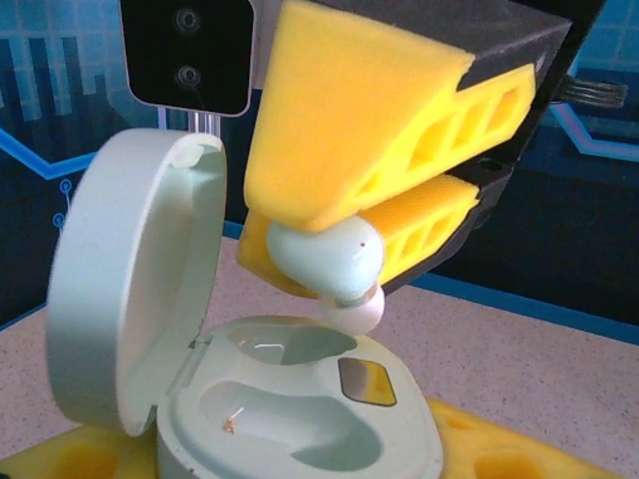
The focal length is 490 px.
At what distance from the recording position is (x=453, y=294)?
69.1cm

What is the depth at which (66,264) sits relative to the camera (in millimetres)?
47

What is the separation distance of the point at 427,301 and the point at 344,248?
58.9cm

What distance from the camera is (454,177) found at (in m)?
0.125

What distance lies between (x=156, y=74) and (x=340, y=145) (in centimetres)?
10.5

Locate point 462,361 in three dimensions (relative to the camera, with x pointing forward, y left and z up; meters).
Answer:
(0.536, -0.154, -0.132)

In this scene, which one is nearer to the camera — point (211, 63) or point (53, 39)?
point (211, 63)

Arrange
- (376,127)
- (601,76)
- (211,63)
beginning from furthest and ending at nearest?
(601,76) > (211,63) > (376,127)

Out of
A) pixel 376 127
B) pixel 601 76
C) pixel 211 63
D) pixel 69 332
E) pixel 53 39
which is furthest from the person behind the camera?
pixel 601 76

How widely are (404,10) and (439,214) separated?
46 mm

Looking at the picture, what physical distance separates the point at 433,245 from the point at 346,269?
5.2 cm

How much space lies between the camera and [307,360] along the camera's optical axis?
9.3 cm

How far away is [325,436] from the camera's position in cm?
6.5

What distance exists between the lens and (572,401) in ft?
1.612

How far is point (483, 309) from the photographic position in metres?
0.637

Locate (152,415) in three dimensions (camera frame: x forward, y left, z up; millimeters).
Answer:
(64, 22, -24)

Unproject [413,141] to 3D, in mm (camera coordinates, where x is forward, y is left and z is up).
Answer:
(81, -15, 16)

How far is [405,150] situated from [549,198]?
619mm

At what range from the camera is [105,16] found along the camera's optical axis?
588 millimetres

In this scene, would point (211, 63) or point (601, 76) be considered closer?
point (211, 63)

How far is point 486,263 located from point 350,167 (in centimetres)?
66.2

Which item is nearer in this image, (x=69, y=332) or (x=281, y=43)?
(x=69, y=332)

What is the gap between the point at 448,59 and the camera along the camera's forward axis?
0.248ft
